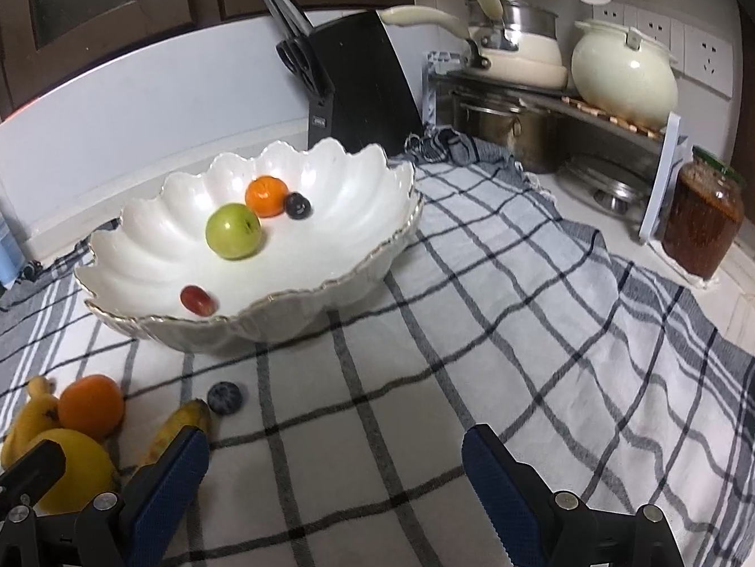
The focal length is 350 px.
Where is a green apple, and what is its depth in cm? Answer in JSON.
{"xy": [233, 229], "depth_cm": 27.2}
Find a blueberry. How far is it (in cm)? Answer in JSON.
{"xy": [224, 397], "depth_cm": 19.2}
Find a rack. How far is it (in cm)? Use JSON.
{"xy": [555, 90], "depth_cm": 32.7}
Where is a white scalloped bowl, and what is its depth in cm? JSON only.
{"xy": [358, 276], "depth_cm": 18.3}
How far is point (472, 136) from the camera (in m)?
0.425
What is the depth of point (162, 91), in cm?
36.8
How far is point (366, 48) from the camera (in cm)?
33.4
